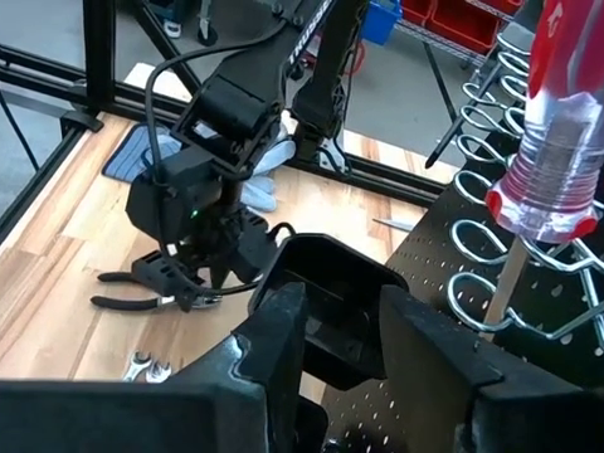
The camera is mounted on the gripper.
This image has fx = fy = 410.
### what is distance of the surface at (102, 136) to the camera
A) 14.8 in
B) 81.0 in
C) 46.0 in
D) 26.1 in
D)

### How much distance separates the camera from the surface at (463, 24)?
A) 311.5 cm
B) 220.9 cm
A)

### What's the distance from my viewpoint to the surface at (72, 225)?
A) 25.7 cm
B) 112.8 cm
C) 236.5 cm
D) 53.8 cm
D)

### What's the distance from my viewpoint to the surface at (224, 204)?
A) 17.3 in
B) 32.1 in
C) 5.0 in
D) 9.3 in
A)

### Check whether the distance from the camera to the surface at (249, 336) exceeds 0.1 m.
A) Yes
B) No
B)

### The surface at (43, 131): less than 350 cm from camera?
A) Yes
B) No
A)

